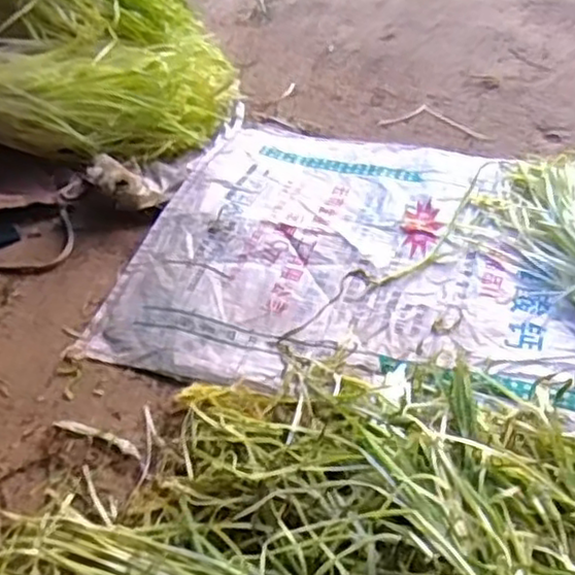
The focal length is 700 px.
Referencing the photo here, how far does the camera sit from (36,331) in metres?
0.96

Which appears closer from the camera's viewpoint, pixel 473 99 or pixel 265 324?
pixel 265 324

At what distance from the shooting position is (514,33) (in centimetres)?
145.3

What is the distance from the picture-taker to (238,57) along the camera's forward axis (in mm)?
1476

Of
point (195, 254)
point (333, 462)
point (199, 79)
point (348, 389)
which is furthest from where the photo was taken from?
point (199, 79)

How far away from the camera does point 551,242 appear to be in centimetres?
93.5

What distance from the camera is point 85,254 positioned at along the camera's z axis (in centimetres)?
106.9

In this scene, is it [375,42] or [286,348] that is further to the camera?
[375,42]

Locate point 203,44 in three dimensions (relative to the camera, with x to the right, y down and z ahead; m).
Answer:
(-0.162, -0.484, 1.421)

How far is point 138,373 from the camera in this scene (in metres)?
0.89

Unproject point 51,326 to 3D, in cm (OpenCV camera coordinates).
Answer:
(-30.1, 4.9, 96.7)

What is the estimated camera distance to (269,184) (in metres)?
1.11

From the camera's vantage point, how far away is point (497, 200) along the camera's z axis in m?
1.03

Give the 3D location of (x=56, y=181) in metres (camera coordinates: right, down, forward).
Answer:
(-0.363, -0.171, 1.184)

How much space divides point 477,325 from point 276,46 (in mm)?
892

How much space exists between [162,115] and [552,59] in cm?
78.3

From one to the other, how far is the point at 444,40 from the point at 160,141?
679mm

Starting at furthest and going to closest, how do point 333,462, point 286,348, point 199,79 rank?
point 199,79 → point 286,348 → point 333,462

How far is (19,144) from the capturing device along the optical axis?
1.21 metres

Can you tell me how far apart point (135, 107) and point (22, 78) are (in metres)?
0.18

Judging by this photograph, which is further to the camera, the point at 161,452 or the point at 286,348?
the point at 286,348

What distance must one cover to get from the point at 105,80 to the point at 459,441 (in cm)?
86.6

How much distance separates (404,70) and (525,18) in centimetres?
35.5
